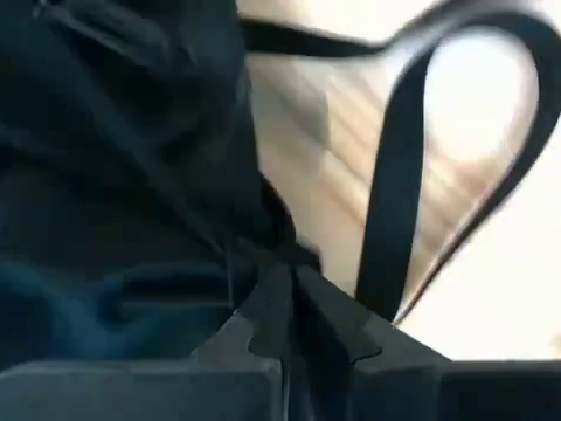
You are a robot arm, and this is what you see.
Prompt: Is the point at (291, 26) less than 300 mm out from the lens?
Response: yes

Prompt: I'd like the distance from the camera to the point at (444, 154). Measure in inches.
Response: around 6.6 in

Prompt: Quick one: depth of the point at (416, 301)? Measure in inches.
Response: around 7.1 in

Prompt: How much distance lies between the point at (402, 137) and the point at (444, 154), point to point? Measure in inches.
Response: around 0.8 in

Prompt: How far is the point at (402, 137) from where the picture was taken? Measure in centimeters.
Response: around 16.8 cm

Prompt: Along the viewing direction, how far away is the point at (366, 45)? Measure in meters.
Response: around 0.164 m

